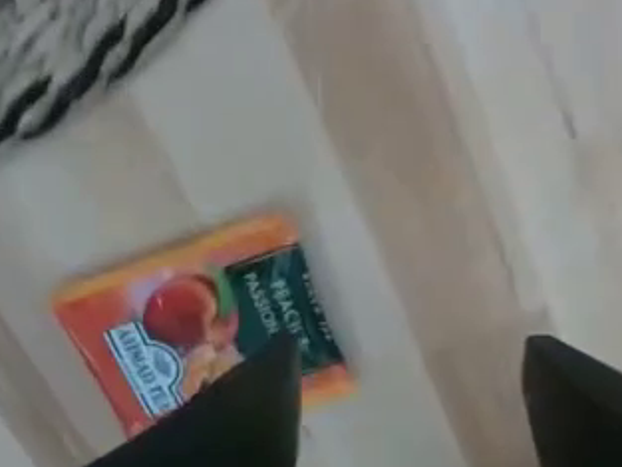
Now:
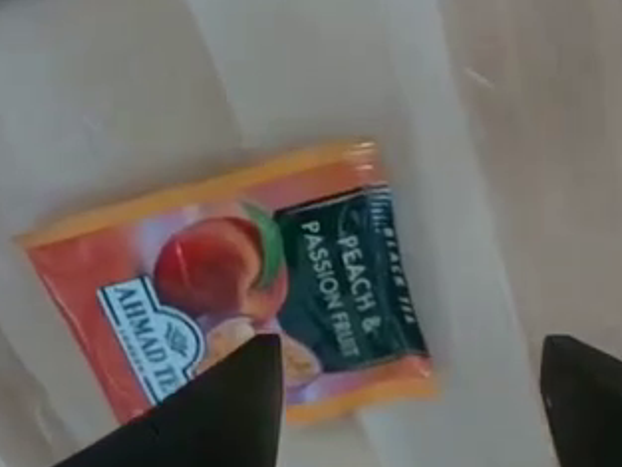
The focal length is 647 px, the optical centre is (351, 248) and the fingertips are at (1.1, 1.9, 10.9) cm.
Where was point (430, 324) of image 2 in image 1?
[344, 340]
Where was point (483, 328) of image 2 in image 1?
[385, 341]
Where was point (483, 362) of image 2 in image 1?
[389, 367]
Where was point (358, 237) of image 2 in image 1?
[285, 281]
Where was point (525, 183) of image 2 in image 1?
[399, 228]
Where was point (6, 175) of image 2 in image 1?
[38, 258]
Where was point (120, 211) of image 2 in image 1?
[118, 275]
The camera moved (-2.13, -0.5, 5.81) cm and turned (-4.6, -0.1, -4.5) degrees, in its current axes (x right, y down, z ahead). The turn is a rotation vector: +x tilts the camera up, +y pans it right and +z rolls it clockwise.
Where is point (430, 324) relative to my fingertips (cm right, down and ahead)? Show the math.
Same point in image 1: (344, 340)
Lens distortion: small
Without the rotation = (344, 340) rotated by (4.6, 0.1, 4.5) degrees = (340, 287)
Disparity in x = 340 - 430 = -90 px
Pixels from centre = 340 - 351 = -11 px
Depth = (focal length * move right - pixels from centre * move ahead) / disparity = (647 * (-2.13) - (-11) * 5.81) / (-90) = (-1378.11 - (-63.91)) / (-90) = -1314.2 / (-90) = 14.6 cm
Right of the camera = (x - centre x) * depth / focal length = (430 - 351) * 14.6 / 647 = 1.8 cm
Down from the camera = (y - centre y) * depth / focal length = (324 - 248) * 14.6 / 647 = 1.7 cm
Offset = (right, down, depth) - fingertips = (1.8, 1.7, 14.6) - (1.1, 1.9, 10.9) = (0.7, -0.2, 3.7) cm
Between the fingers? no
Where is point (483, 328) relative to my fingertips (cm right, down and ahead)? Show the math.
Same point in image 1: (385, 341)
Lens distortion: small
Without the rotation = (385, 341) rotated by (4.6, 0.1, 4.5) degrees = (381, 291)
Disparity in x = 381 - 483 = -102 px
Pixels from centre = 381 - 351 = 30 px
Depth = (focal length * move right - pixels from centre * move ahead) / disparity = (647 * (-2.13) - 30 * 5.81) / (-102) = (-1378.11 - 174.3) / (-102) = -1552.41 / (-102) = 15.2 cm
Right of the camera = (x - centre x) * depth / focal length = (483 - 351) * 15.2 / 647 = 3.1 cm
Down from the camera = (y - centre y) * depth / focal length = (328 - 248) * 15.2 / 647 = 1.9 cm
Offset = (right, down, depth) - fingertips = (3.1, 1.9, 15.2) - (1.1, 1.9, 10.9) = (2.0, 0.0, 4.3) cm
Between the fingers? no
